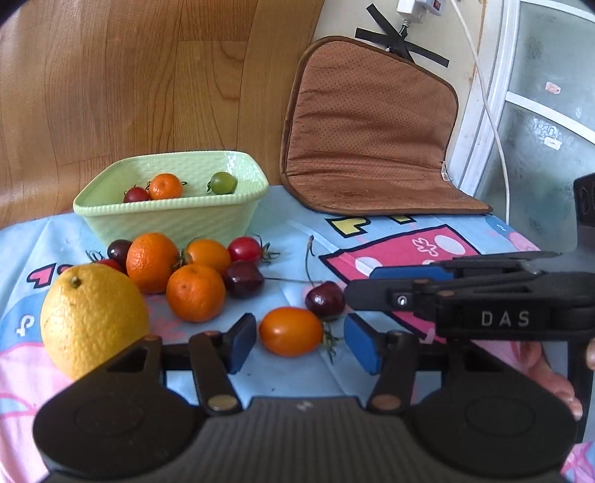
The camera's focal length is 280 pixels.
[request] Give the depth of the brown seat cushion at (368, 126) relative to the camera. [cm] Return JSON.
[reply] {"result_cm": 40.8}
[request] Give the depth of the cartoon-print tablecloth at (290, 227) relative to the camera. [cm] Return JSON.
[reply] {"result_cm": 27.6}
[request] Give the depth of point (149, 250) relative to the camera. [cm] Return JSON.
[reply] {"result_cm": 16.0}
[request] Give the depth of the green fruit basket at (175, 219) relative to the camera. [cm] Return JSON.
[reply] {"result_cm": 18.9}
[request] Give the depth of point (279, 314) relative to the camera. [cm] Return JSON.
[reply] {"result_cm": 14.8}
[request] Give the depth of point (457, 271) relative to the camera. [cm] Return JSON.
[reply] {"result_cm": 16.4}
